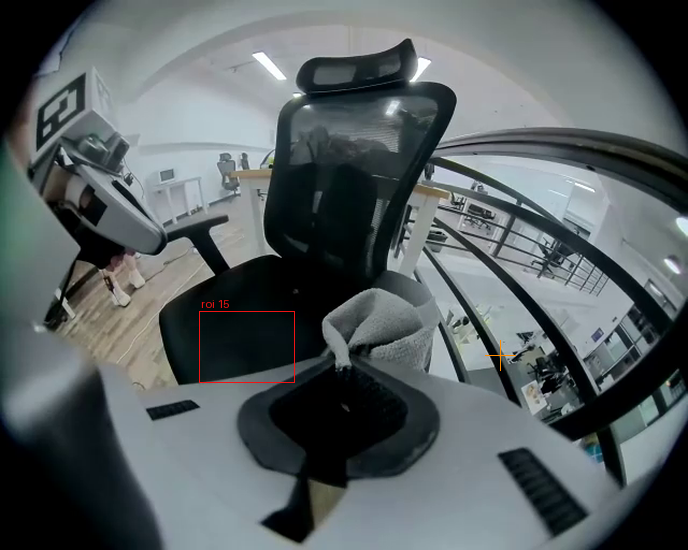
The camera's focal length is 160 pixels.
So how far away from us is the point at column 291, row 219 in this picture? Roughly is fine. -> 463 mm.
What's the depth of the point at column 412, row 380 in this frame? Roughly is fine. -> 69 mm.
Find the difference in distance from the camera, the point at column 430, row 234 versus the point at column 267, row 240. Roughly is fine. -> 990 mm.
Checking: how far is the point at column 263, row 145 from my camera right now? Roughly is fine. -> 3859 mm.
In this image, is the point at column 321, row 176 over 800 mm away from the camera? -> Nope.
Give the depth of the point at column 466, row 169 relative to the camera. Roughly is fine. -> 1027 mm.
